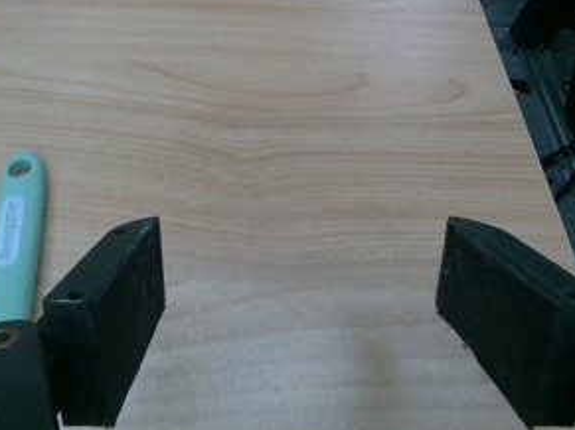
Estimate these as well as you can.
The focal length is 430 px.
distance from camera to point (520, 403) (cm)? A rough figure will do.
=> 8 cm
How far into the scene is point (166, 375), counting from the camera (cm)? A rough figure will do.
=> 12 cm
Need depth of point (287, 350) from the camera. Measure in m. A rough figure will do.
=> 0.12 m
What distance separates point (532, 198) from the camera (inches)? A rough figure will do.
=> 6 in
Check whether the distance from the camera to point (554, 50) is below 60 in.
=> Yes
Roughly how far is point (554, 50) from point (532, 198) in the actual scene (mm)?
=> 1232 mm
